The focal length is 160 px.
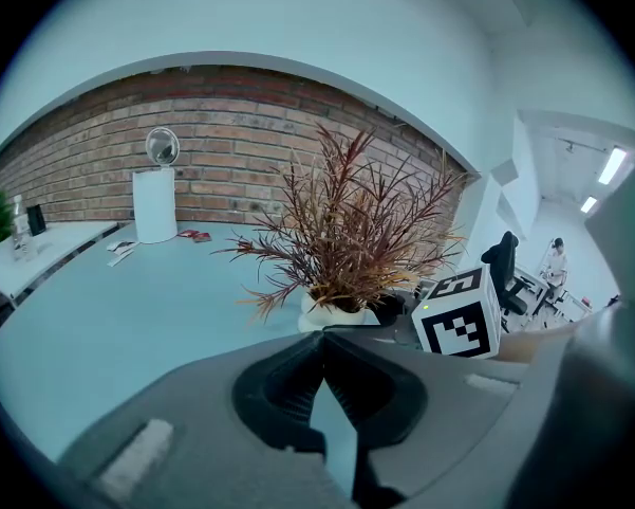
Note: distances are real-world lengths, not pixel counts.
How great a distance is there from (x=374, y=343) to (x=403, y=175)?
97.1 cm

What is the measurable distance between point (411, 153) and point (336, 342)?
3.416ft

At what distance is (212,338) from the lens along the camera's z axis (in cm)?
19.0

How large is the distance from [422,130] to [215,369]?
1084 mm

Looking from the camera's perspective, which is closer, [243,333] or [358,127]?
[243,333]

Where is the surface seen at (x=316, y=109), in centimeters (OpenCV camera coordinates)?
(-0.5, -61.2, 53.7)

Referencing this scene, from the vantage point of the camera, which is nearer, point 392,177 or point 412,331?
point 412,331

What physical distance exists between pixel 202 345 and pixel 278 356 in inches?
7.47

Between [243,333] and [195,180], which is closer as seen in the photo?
[243,333]

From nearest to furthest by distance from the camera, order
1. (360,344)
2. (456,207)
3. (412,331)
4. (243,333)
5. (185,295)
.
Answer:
1. (360,344)
2. (412,331)
3. (243,333)
4. (185,295)
5. (456,207)

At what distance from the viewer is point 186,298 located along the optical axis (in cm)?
23.6

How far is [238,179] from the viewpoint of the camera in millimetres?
579

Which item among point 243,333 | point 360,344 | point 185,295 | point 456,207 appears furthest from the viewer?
point 456,207

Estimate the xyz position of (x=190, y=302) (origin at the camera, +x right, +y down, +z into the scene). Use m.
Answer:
(-0.225, 0.084, 0.233)

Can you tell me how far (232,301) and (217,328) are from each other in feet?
0.21

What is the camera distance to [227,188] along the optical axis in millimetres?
581

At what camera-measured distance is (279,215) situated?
27.42 inches

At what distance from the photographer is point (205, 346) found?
6.88 inches

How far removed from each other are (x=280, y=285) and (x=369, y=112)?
848 mm

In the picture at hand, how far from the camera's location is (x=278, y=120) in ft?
1.71

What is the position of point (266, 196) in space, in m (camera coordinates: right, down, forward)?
(-0.217, -0.250, 0.645)

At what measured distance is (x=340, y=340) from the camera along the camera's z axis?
9.2cm

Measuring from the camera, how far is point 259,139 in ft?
1.75
